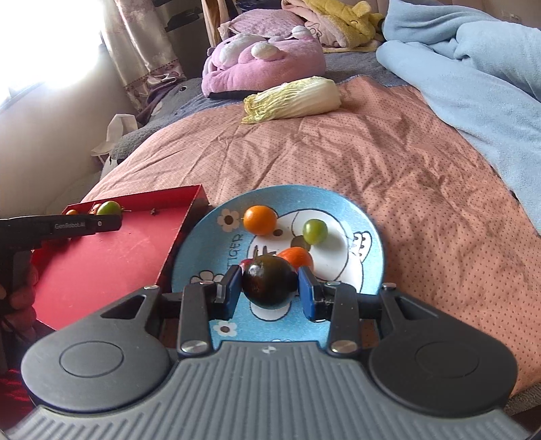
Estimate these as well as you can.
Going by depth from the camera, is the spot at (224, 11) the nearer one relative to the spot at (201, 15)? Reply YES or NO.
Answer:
YES
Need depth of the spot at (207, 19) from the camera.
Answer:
113.5 cm
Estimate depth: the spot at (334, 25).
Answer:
90.1 cm
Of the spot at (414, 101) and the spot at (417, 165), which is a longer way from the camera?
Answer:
the spot at (414, 101)
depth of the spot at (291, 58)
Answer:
53.6 cm
